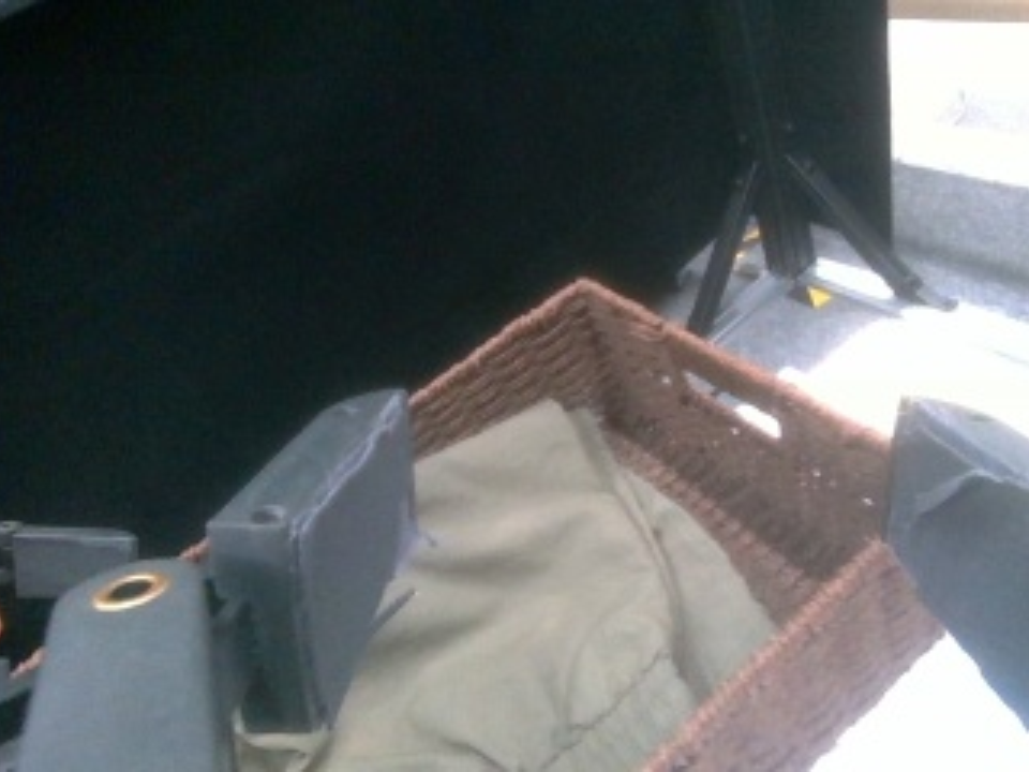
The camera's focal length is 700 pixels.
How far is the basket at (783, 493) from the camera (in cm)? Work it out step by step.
Real span ≈ 28.2 cm
Edge pixels: (547, 301), (854, 723)
Apparent span = √((854 - 547)² + (723 - 301)²) = 522 px
Distance = focal length · real span / apparent span = 700 · 28.2 / 522 = 37.8 cm
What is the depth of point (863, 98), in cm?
121.2
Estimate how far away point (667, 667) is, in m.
0.330
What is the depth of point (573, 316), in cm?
45.1
